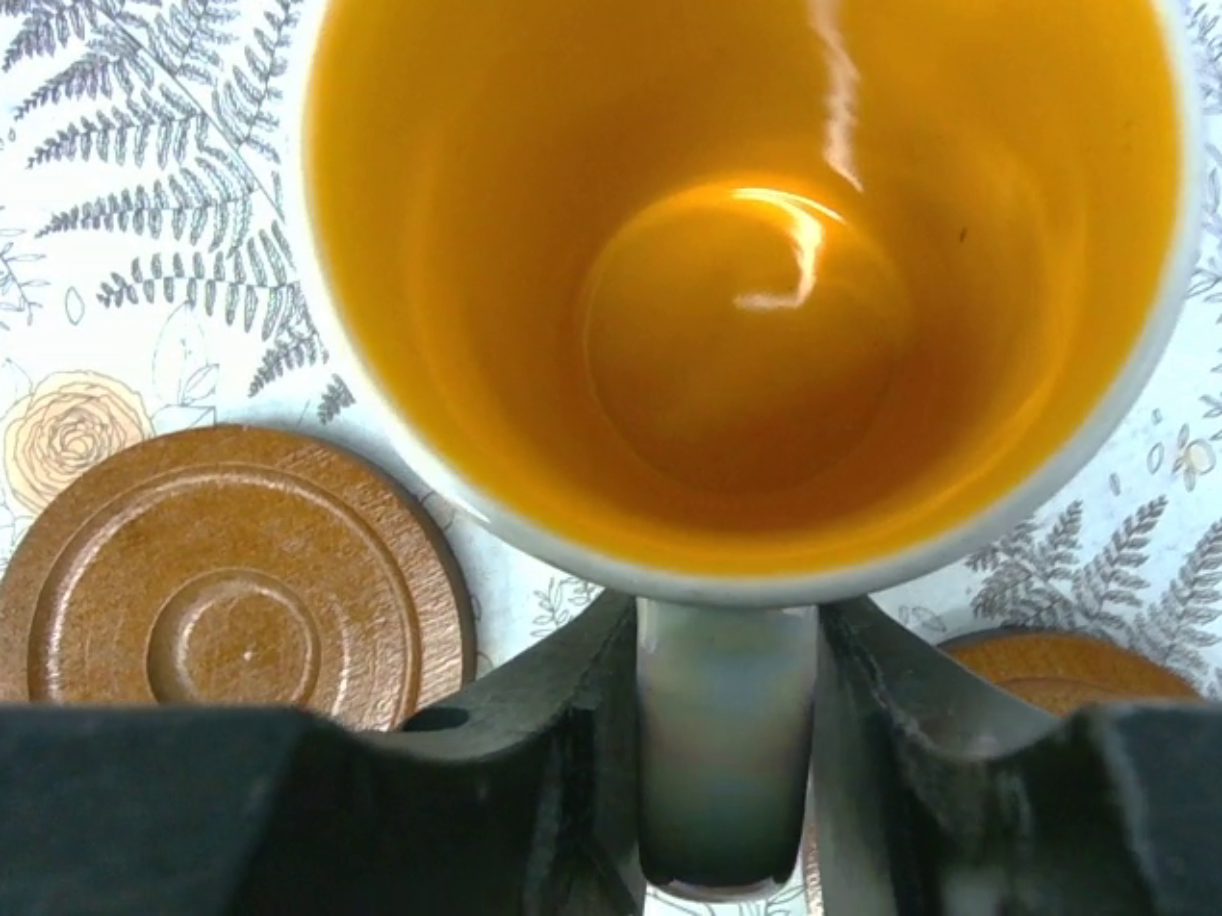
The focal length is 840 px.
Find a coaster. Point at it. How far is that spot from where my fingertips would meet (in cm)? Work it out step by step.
Where the fingertips would meet: pixel (732, 566), depth ~ 14.9 cm
Coaster: pixel (233, 574), depth ~ 19.5 cm
Forward = object depth - fingertip depth = 19.5 - 14.9 = 4.6 cm
Right of the fingertips ~ -11.8 cm
Down from the fingertips ~ 0.8 cm
Straight-line distance = sqrt(forward**2 + right**2 + down**2) = sqrt(4.6**2 + (-11.8)**2 + 0.8**2) = 12.7 cm
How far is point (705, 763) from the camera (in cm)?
9.3
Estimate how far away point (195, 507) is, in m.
0.194
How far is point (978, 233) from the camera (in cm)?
11.6
